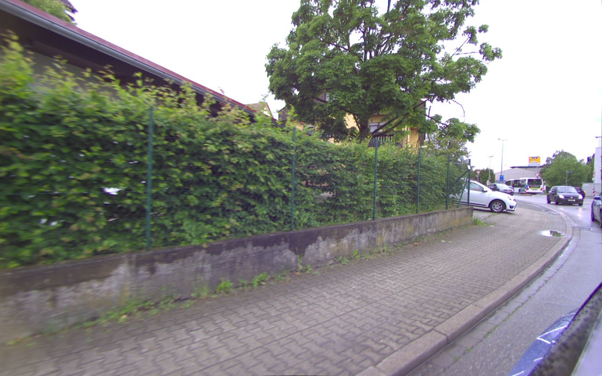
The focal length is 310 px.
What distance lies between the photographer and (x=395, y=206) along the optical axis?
24.6 ft

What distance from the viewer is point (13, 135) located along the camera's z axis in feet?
9.42

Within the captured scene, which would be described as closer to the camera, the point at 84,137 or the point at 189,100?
the point at 84,137

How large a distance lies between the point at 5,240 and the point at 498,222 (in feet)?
42.9

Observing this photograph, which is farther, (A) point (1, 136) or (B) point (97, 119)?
(B) point (97, 119)

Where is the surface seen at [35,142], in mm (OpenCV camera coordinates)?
(-2578, -399, 3066)

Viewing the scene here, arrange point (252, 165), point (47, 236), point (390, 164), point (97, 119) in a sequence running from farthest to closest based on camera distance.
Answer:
point (390, 164) → point (252, 165) → point (97, 119) → point (47, 236)

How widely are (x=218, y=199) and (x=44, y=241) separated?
1929mm

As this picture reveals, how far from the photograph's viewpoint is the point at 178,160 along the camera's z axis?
13.1ft

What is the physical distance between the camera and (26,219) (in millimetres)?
3043

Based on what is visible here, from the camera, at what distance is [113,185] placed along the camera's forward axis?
3408mm

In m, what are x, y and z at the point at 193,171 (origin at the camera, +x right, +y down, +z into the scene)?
(-1.41, -0.17, 4.24)

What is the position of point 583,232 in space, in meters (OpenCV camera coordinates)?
(9.20, 1.48, 10.00)

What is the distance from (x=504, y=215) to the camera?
538 inches

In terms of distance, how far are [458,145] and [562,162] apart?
24.3 m

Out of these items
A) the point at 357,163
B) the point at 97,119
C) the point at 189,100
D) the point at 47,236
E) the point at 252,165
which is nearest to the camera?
the point at 47,236

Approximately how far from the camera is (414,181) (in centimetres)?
819

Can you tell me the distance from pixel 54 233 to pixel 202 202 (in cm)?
161

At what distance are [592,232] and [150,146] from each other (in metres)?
13.1

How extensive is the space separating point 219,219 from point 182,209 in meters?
0.50

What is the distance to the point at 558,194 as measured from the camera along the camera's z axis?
82.2 ft

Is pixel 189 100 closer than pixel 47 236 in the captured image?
No

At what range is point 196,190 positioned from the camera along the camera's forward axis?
162 inches
